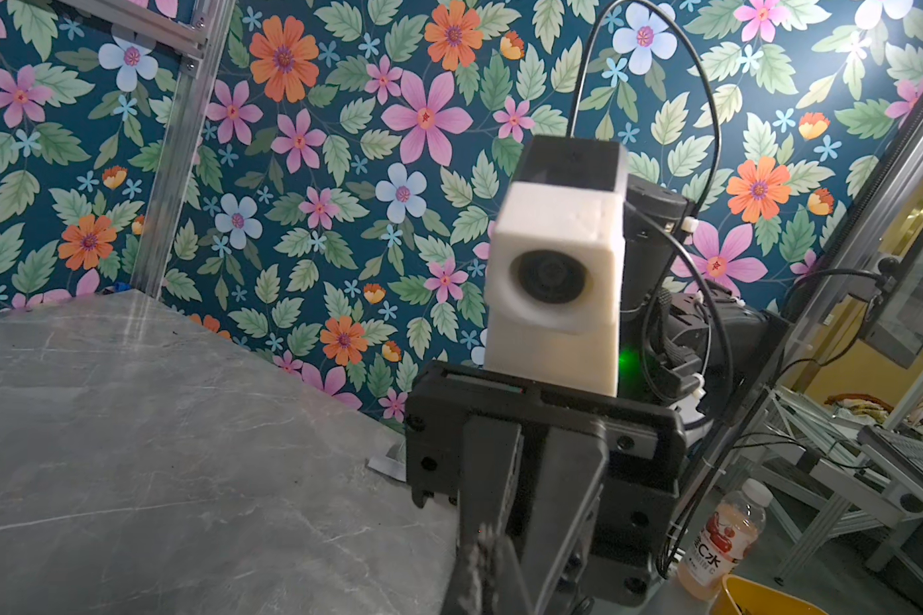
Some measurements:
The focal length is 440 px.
- I'd like the real length of the bottle, please. Answer in a sentence.
- Taking its longest dimension, the bottle measures about 7.8 inches.
